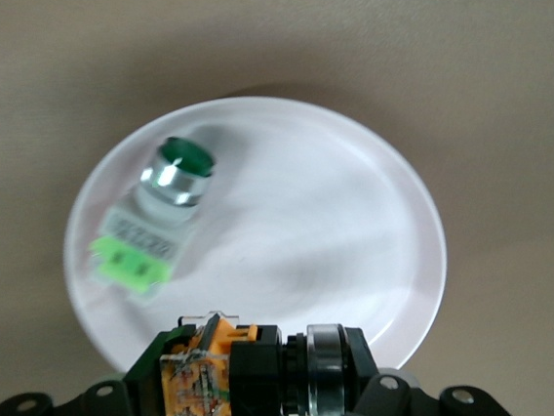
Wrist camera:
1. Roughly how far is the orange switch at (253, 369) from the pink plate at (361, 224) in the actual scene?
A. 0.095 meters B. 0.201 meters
A
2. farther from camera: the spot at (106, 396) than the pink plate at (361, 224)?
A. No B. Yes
A
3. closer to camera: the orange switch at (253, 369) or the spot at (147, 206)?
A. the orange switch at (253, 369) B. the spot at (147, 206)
A
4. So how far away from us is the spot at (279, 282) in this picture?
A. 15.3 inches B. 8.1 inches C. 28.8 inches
B
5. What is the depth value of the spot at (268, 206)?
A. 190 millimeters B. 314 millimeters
A
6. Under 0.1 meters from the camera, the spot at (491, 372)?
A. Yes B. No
B
